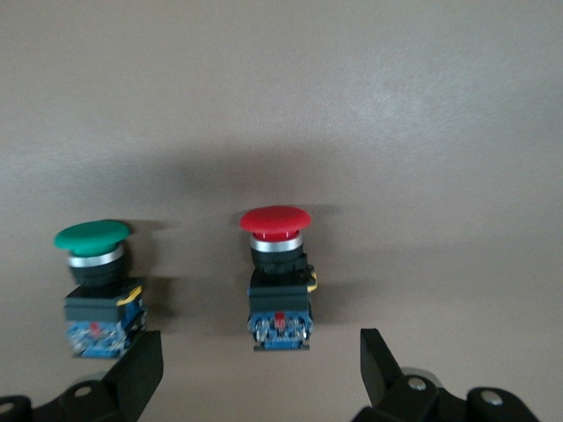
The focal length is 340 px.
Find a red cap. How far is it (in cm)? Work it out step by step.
Pixel: (278, 223)
Opposite edges: (240, 223), (309, 223)
Apparent span = 309 - 240 = 69 px
Real span ~ 3.7 cm
Depth = focal length * real span / apparent span = 340 * 3.7 / 69 = 18.2 cm
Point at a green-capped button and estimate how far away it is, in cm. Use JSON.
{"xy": [92, 237], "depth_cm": 19.1}
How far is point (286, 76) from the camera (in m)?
0.191
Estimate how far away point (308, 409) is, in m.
0.235
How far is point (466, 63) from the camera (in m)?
0.183
